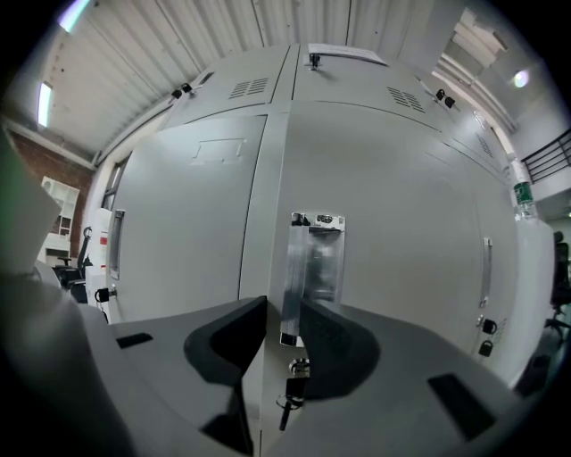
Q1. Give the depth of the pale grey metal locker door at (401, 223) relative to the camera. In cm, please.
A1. 10.4 centimeters

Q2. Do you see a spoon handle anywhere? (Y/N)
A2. N

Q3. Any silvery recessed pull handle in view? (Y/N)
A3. Y

